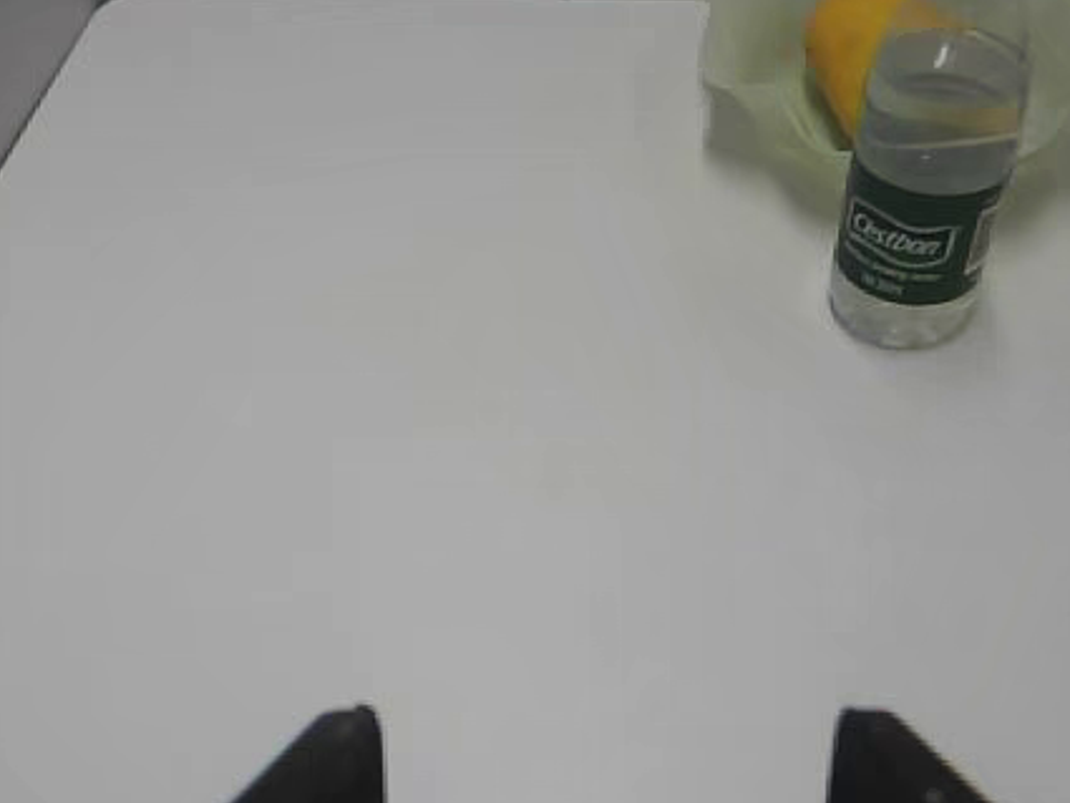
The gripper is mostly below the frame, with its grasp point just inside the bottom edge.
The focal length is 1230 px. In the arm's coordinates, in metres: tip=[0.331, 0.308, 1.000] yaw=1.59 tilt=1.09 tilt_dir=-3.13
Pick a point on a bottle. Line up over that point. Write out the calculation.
Bottle: at (945, 89)
Where the gripper would land: below the picture
Gap right in the picture ≈ 0.124 m
Gap up in the picture ≈ 0.321 m
Picture right, in the arm's axes = (cos(yaw), sin(yaw)) = (cos(1.59), sin(1.59)) = (-0.019, 1.000)
Picture up, in the arm's axes = (-sin(yaw), cos(yaw)) = (-1.000, -0.019)
Move = gap right × picture right + gap up × picture up = 0.124 × (-0.019, 1.000) + 0.321 × (-1.000, -0.019) = (-0.323, 0.118) m
New position = tip + move = (0.331, 0.308) + (-0.323, 0.118) = (0.008, 0.426) m
Distance to move = √((-0.323)² + 0.118²) = 0.344 m
Lined up to begin with (within 0.02 m)? 0.344 ≥ 0.02, so no
